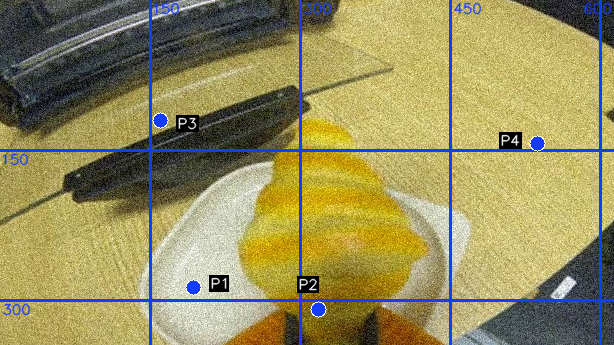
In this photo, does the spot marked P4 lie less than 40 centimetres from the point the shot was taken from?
yes
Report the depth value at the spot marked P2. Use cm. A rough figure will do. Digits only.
11
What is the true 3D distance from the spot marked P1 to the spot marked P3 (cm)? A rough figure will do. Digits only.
17
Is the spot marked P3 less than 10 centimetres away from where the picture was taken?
no
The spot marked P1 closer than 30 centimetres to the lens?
yes
